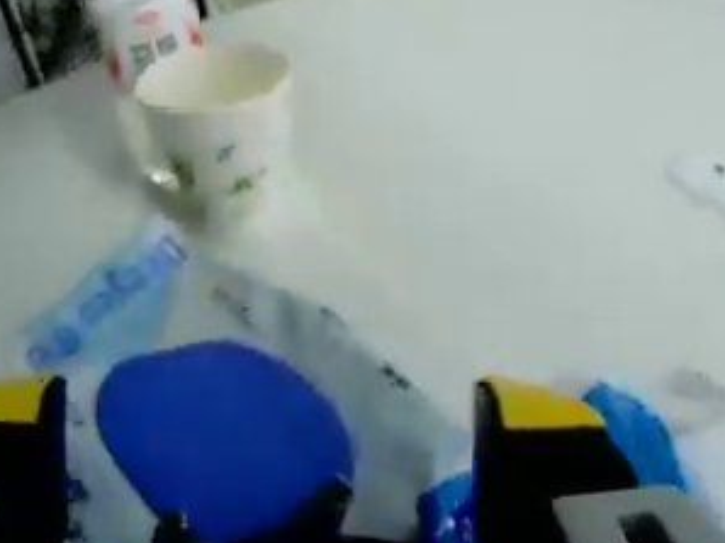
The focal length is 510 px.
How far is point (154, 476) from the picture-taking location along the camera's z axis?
16.1 cm

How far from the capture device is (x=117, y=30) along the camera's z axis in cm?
20.9

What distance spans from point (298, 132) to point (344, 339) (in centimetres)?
17.3

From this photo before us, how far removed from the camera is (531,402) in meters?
0.105

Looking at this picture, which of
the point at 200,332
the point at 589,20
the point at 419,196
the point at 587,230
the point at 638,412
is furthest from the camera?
the point at 589,20

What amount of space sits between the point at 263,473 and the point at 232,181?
0.422 feet

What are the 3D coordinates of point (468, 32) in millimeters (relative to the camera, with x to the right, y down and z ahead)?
(102, -206, 423)

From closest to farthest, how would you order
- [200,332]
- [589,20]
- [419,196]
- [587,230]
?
1. [200,332]
2. [587,230]
3. [419,196]
4. [589,20]

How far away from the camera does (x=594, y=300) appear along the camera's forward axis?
0.729 feet

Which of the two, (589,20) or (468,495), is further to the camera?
(589,20)

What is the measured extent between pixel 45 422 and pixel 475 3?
20.67 inches

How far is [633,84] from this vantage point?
35.2cm

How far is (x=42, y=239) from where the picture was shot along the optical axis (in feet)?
0.838

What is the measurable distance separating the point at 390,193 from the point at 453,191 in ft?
0.114

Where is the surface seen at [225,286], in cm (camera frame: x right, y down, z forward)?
(-5.9, 0.7, 21.9)

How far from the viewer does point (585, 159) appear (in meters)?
0.290

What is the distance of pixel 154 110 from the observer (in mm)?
197

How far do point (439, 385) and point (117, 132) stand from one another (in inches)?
11.12

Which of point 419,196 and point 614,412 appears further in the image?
point 419,196

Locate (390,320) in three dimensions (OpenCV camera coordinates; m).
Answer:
(0.012, 0.021, 0.221)

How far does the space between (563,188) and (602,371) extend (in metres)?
0.116

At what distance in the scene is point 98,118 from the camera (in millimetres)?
348
